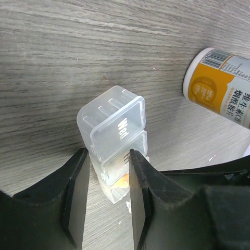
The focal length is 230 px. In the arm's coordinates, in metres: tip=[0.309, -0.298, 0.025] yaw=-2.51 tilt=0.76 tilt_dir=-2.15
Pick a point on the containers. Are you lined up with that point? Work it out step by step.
Containers: at (112, 123)
Going straight down, the gripper lands at: (106, 153)
Offset right in the image ≈ -0.006 m, ignoring height (the point only appears right of the landing spot because of the viewpoint)
Offset up in the image ≈ 0.033 m
Image right, in the arm's axes = (cos(yaw), sin(yaw)) = (cos(-2.51), sin(-2.51)) = (-0.807, -0.590)
Image up, in the arm's axes = (-sin(yaw), cos(yaw)) = (0.590, -0.807)
Move = offset right × image right + offset up × image up = -0.006 × (-0.807, -0.590) + 0.033 × (0.590, -0.807) = (0.024, -0.023) m
Goal = tip + move = (0.309, -0.298) + (0.024, -0.023) = (0.333, -0.321) m
Distance to move = √(0.024² + (-0.023)²) = 0.033 m
Lined up (within 0.02 m)? 0.033 ≥ 0.02, so no
